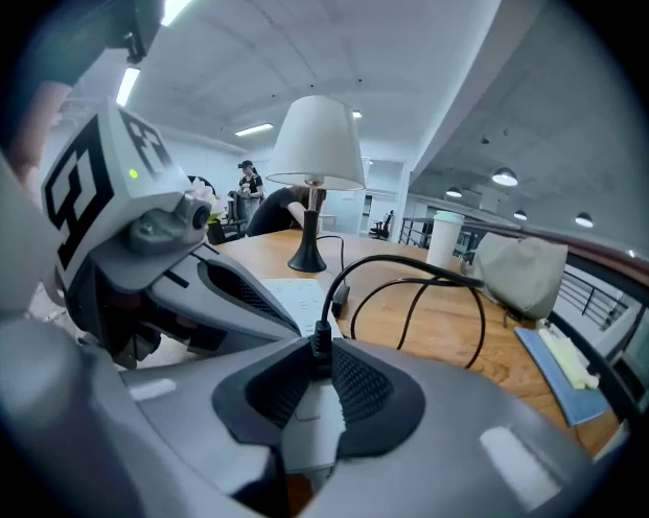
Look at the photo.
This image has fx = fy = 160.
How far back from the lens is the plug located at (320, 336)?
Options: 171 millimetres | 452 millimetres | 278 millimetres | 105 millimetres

105 millimetres

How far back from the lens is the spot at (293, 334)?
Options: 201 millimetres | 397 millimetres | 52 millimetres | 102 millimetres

102 millimetres

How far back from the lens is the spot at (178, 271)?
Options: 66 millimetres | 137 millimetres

66 millimetres

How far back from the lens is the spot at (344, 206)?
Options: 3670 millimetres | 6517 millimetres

3670 millimetres

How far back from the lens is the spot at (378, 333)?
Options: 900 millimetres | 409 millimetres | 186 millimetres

186 millimetres

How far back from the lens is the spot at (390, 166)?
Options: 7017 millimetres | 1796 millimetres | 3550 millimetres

3550 millimetres

